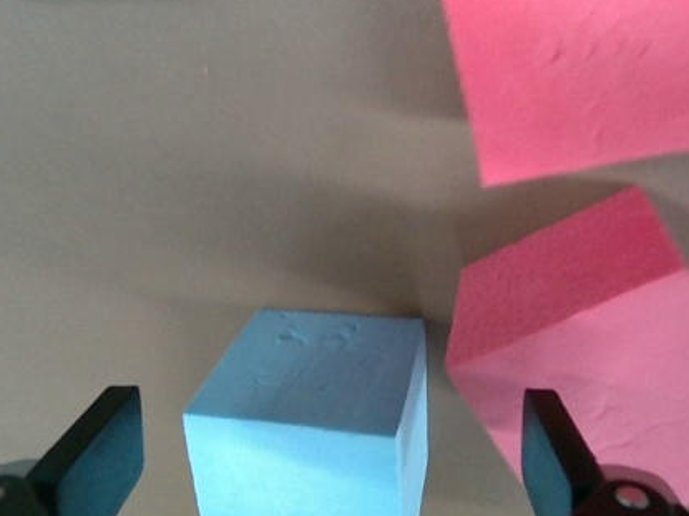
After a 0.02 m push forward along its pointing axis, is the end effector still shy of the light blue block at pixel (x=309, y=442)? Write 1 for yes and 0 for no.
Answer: 0
